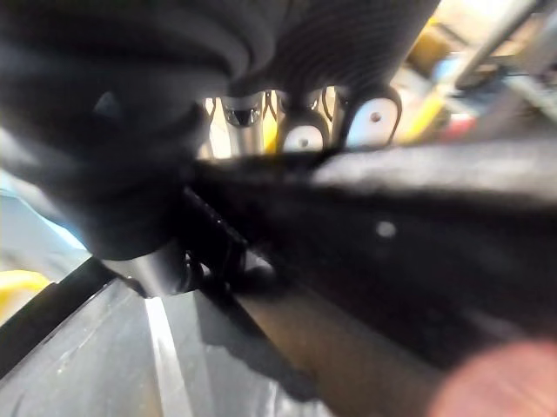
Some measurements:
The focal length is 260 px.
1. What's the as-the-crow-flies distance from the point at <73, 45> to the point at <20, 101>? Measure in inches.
0.7 inches.
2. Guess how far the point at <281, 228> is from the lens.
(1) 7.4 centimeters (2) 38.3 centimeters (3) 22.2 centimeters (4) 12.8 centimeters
(1) 7.4 centimeters
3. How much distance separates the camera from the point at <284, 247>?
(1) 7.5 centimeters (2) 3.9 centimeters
(1) 7.5 centimeters
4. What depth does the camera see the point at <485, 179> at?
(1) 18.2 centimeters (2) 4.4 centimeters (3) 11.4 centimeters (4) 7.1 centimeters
(4) 7.1 centimeters
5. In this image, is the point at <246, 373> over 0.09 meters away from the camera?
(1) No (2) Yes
(2) Yes
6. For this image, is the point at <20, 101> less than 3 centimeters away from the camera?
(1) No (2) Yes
(1) No
